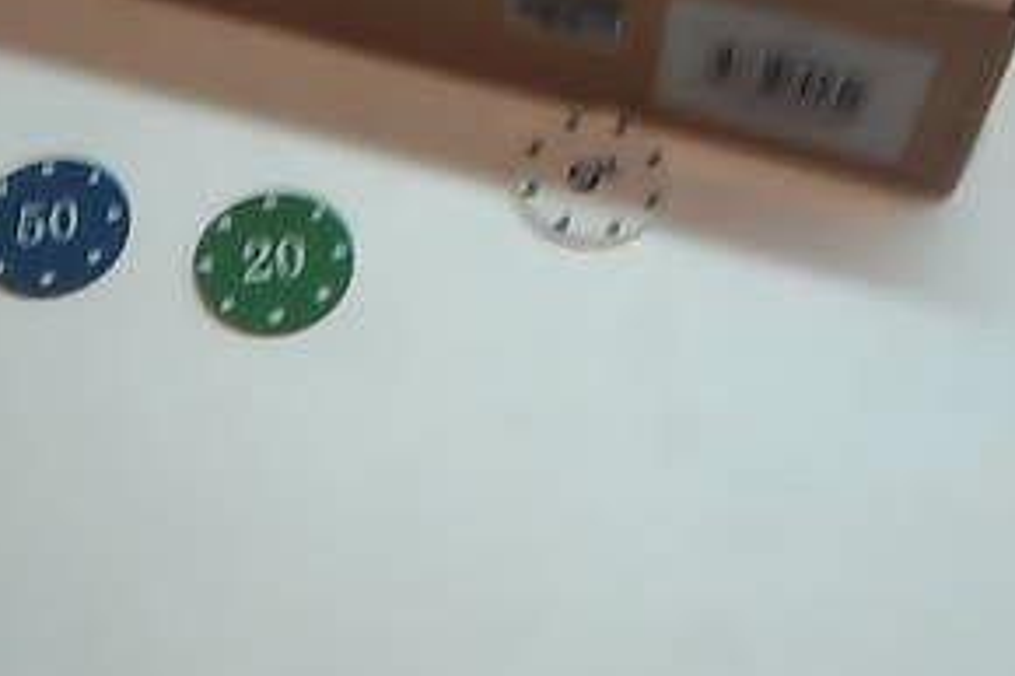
The distance from the camera to the blue chip at 50,229 is 38.6cm.
The estimated distance from the green chip at 274,260 to the blue chip at 50,229 is 5.6cm.
The estimated width of the green chip at 274,260 is 3.9cm.
